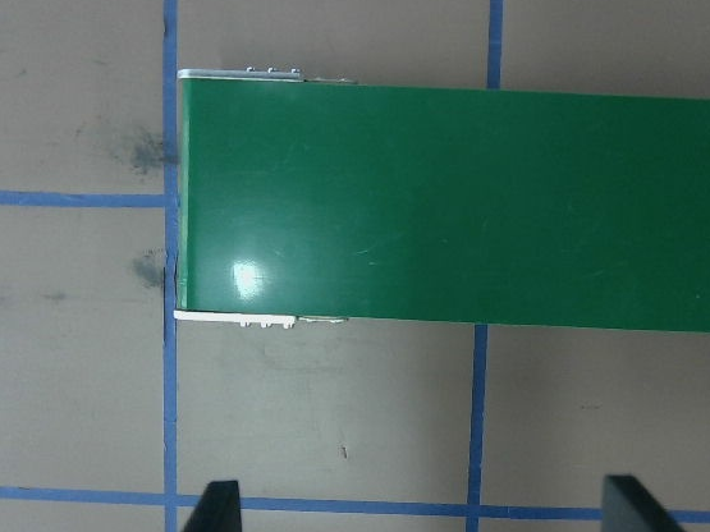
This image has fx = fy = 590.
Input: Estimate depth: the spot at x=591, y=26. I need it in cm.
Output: 43 centimeters
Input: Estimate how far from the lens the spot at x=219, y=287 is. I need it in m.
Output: 0.39 meters
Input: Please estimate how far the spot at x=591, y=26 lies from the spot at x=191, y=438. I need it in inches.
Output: 17 inches
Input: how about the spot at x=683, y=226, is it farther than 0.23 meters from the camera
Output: yes
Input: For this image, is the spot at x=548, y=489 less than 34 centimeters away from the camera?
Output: no
